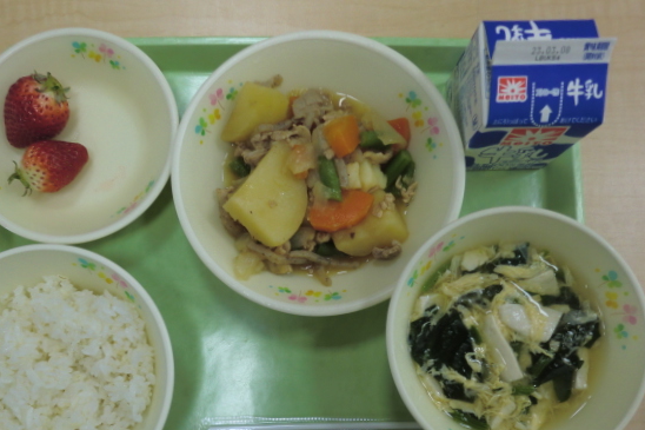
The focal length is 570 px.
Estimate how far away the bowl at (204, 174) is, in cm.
33.2
